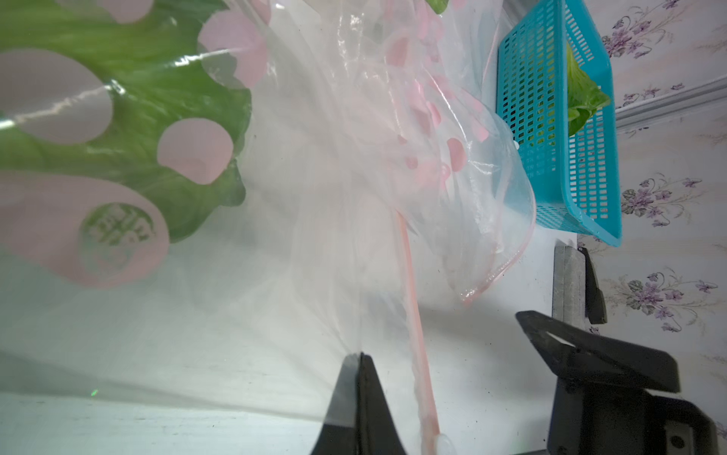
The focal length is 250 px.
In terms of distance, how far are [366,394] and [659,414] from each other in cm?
17.8

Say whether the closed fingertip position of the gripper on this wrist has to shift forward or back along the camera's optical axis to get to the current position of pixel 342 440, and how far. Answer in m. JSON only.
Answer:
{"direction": "back", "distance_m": 0.035}

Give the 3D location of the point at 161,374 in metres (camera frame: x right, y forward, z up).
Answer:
(-0.124, 0.159, -0.088)

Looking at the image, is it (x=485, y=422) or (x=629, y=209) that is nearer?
(x=485, y=422)

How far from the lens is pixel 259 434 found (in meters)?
0.19

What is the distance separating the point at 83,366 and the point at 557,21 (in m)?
0.58

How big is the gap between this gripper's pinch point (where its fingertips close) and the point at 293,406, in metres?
0.15

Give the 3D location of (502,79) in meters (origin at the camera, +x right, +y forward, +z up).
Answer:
(0.238, 0.422, 0.224)

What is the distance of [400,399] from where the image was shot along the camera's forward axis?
26.9 cm

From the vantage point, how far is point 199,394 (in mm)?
169

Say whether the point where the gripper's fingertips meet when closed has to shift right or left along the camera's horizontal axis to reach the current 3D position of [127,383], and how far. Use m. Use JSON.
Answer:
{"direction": "left", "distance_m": 0.137}

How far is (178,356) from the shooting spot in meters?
0.16

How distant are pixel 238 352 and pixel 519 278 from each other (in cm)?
44.1

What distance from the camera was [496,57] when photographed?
1.465 ft

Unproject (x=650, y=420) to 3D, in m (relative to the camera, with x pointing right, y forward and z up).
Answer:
(0.156, 0.136, -0.099)

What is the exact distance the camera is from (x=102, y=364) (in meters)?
0.14

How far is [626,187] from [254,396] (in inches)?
35.31

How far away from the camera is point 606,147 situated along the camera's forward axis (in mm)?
471

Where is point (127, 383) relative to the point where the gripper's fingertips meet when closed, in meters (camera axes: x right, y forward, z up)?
(-0.137, 0.054, -0.037)

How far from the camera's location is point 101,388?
0.472 feet

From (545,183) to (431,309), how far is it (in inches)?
8.24

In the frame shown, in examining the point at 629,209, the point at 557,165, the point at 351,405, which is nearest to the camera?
the point at 351,405

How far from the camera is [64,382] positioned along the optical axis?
0.447ft

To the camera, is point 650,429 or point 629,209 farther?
point 629,209

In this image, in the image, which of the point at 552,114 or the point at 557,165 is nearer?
the point at 557,165

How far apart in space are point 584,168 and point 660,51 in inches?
12.27

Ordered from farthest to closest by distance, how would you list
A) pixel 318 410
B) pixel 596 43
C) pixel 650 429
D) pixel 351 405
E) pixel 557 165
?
pixel 596 43 → pixel 557 165 → pixel 318 410 → pixel 650 429 → pixel 351 405
